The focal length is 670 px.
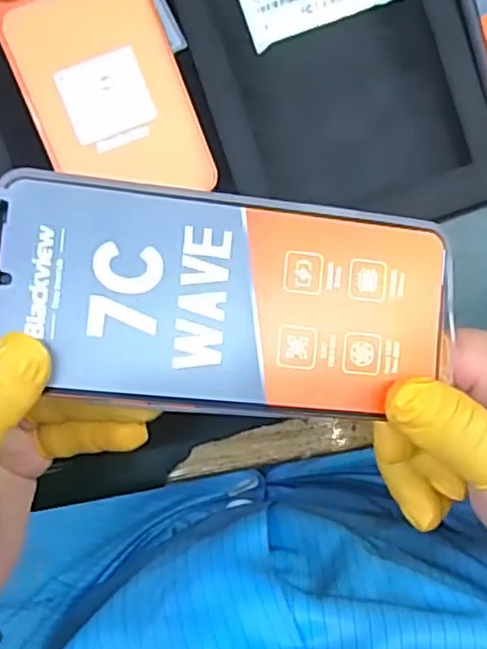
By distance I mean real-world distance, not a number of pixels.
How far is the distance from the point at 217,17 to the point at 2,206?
0.180 meters

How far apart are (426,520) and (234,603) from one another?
0.290ft

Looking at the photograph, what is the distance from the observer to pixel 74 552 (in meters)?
0.444

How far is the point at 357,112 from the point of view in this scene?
14.20 inches

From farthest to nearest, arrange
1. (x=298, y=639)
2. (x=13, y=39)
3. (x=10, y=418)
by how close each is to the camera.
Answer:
1. (x=13, y=39)
2. (x=298, y=639)
3. (x=10, y=418)

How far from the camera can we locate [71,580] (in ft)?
1.418

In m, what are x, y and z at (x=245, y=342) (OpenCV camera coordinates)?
(0.001, 0.007, 0.241)

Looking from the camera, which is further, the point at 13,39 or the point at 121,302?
the point at 13,39

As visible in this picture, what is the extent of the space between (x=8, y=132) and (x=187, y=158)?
0.290 ft

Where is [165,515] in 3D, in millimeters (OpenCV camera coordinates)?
(-47, 116, 408)

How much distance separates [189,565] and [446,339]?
0.136 metres

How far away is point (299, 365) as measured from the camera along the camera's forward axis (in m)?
0.243

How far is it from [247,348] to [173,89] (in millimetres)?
167

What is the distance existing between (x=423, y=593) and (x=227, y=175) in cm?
21.7

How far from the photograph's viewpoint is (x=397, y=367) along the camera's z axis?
0.247 m

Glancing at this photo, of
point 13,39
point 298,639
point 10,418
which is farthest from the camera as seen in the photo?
point 13,39

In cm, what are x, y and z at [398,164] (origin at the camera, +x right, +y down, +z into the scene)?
(8.2, -8.3, 35.3)

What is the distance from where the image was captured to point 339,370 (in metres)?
0.244

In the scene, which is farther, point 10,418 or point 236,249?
point 236,249

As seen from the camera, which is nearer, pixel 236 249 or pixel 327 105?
pixel 236 249

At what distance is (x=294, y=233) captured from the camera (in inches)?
9.73

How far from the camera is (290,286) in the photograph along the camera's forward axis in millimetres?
245

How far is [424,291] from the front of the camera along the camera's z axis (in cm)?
25.1
